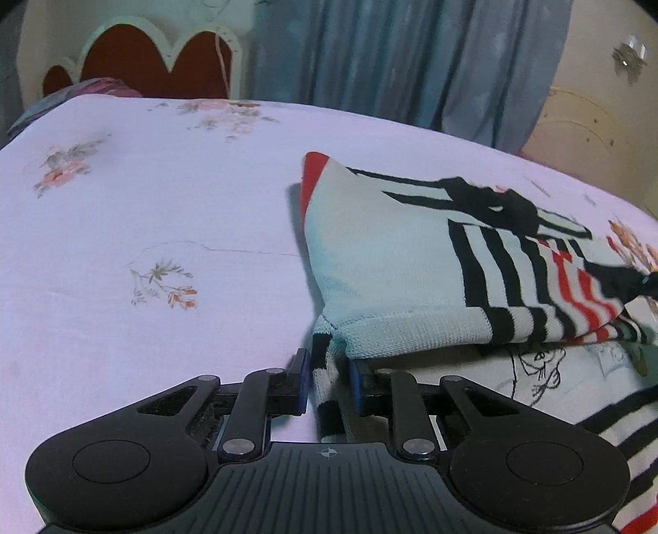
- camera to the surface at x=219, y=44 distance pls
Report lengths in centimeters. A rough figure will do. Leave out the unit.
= 107
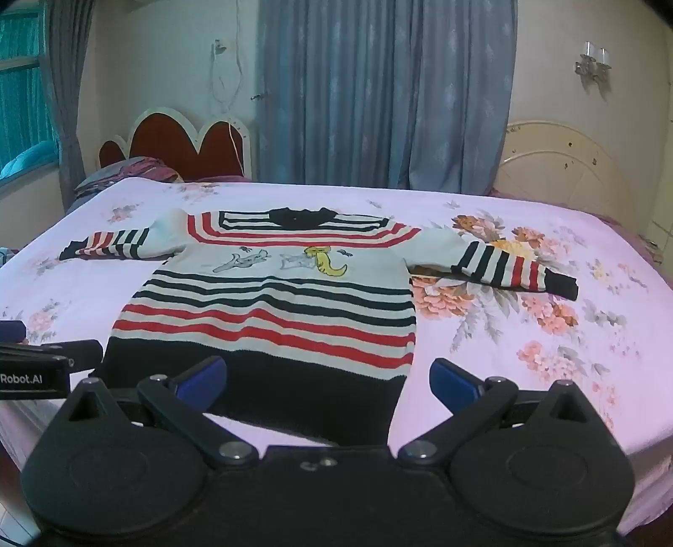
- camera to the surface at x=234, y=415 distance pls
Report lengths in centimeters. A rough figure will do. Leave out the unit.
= 28
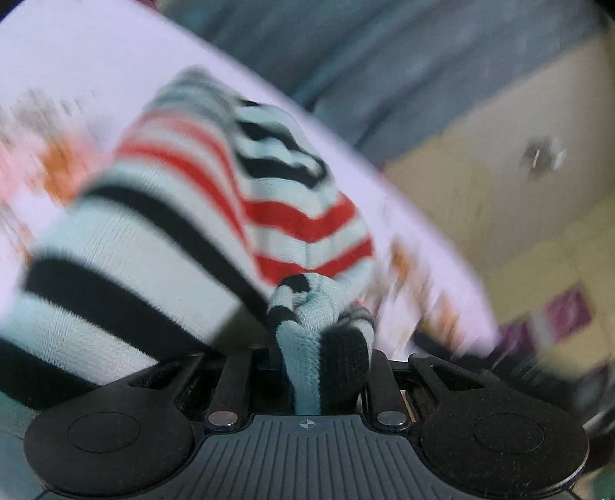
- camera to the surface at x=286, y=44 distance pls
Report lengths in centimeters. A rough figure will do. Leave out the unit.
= 104
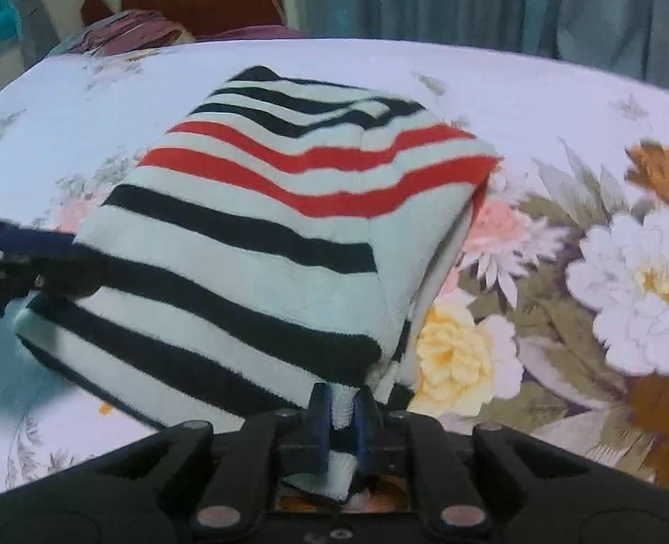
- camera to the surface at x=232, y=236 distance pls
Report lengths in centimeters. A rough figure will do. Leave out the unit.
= 20
